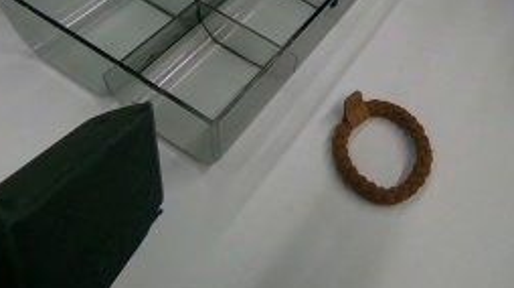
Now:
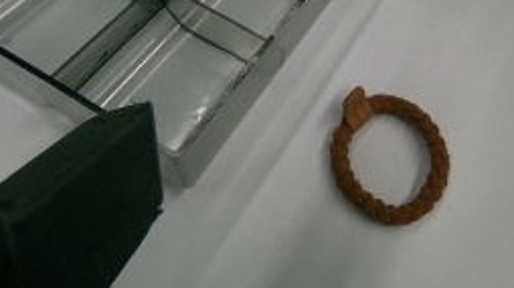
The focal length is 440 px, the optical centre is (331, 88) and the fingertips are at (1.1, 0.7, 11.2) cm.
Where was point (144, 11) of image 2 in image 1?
[183, 26]
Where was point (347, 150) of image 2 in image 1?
[346, 142]
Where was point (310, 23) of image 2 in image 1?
[318, 41]
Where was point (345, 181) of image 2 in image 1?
[343, 165]
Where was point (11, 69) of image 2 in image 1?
[84, 59]
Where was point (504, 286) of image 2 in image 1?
[478, 260]
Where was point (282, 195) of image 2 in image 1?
[290, 175]
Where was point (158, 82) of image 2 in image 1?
[192, 80]
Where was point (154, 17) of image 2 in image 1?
[191, 30]
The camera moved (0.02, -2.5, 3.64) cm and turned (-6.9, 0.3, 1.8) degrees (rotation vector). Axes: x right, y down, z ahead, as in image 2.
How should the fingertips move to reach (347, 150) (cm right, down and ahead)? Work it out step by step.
Same point in image 1: (346, 142)
Lens distortion: small
With the camera's turn undone = (346, 142) rotated by (6.9, -0.3, -1.8) degrees = (344, 88)
Parallax in y = 88 - 150 = -62 px
Pixels from centre = 88 - 88 = 0 px
Depth = (focal length * move down - pixels from centre * move ahead) / parallax = (440 * (-2.5) - 0 * 3.64) / (-62) = (-1100 - 0) / (-62) = -1100 / (-62) = 17.7 cm
Right of the camera = (x - centre x) * depth / focal length = (347 - 331) * 17.7 / 440 = 0.6 cm
Down from the camera = (y - centre y) * depth / focal length = (150 - 88) * 17.7 / 440 = 2.5 cm
From the fingertips = (right, down, depth) - fingertips = (0.6, 2.5, 17.7) - (1.1, 0.7, 11.2) = (-0.5, 1.8, 6.5) cm
Between the fingers? no
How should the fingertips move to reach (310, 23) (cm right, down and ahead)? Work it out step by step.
Same point in image 1: (318, 41)
Lens distortion: small
With the camera's turn undone = (318, 41) rotated by (6.9, -0.3, -1.8) degrees = (313, -13)
Parallax in y = -13 - 23 = -36 px
Pixels from centre = -13 - 88 = -101 px
Depth = (focal length * move down - pixels from centre * move ahead) / parallax = (440 * (-2.5) - (-101) * 3.64) / (-36) = (-1100 - (-367.64)) / (-36) = -732.36 / (-36) = 20.3 cm
Right of the camera = (x - centre x) * depth / focal length = (310 - 331) * 20.3 / 440 = -1.0 cm
Down from the camera = (y - centre y) * depth / focal length = (23 - 88) * 20.3 / 440 = -3.0 cm
From the fingertips = (right, down, depth) - fingertips = (-1.0, -3.0, 20.3) - (1.1, 0.7, 11.2) = (-2.1, -3.7, 9.1) cm
Between the fingers? no
